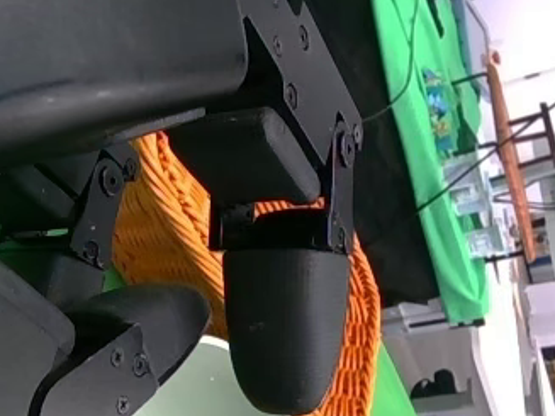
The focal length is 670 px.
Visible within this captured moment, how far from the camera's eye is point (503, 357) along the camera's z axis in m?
1.443

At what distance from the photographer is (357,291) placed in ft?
1.823

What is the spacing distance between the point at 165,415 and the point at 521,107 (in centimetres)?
205.3

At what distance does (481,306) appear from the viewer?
1.119 metres

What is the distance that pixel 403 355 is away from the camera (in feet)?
7.684

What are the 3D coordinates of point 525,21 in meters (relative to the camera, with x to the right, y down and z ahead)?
(0.726, -0.544, 2.013)

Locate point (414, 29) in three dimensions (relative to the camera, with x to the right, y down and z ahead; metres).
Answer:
(0.202, -0.260, 1.011)

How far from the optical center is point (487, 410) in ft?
4.399

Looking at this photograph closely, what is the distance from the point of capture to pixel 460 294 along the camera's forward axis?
1.108 meters

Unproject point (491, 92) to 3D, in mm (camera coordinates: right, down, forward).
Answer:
(399, -213, 1271)

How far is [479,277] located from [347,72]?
1.446 ft

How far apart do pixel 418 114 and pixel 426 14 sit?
0.764 ft

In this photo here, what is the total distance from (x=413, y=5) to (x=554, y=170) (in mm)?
741

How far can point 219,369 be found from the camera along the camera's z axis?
0.318 meters

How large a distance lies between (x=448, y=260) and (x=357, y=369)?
61.0 cm

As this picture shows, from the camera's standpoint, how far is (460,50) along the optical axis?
1543mm

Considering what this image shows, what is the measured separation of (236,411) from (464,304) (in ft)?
2.779

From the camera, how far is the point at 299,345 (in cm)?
12.6
